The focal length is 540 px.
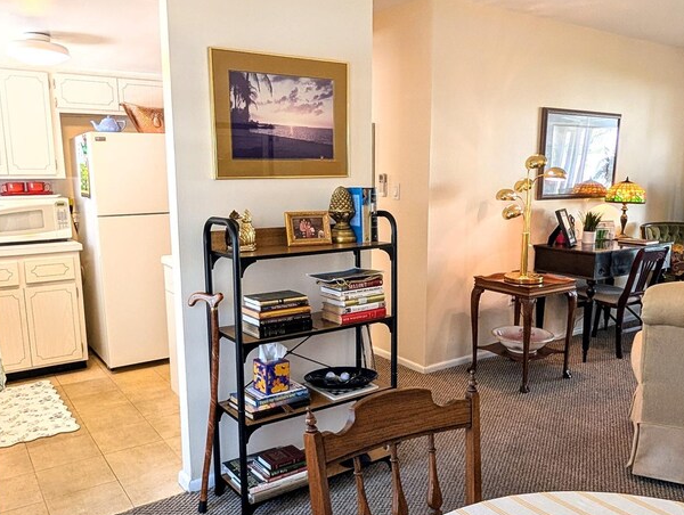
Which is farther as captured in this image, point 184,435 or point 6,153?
point 6,153

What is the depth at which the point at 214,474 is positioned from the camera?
241cm

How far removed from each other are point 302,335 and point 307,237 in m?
0.43

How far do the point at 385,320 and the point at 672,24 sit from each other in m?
3.53

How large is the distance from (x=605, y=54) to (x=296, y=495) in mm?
4109

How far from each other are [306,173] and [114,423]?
6.20 ft

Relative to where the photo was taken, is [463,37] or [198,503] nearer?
[198,503]

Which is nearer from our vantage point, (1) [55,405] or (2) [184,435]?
(2) [184,435]

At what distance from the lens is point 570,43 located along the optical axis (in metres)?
4.16

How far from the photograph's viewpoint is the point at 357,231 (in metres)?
2.47

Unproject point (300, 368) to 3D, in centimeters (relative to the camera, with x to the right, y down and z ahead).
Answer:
(-20, 55, 265)

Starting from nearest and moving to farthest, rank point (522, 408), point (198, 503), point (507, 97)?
point (198, 503) < point (522, 408) < point (507, 97)

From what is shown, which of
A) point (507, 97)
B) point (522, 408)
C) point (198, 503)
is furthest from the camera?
point (507, 97)

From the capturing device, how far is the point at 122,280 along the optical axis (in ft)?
12.9

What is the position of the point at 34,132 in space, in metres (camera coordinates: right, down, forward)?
(-2.32, -0.94, 4.03)

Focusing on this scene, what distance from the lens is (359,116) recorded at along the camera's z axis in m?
2.66

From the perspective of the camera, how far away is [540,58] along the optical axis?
13.2 feet

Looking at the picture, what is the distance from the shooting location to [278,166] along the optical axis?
2.47 meters

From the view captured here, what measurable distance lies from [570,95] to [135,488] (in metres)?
4.02

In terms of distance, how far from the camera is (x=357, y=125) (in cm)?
266

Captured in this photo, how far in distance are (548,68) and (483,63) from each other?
2.19 ft

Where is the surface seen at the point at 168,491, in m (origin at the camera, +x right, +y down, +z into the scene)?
(-0.79, 1.07, 2.45)

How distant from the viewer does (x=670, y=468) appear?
2424 mm
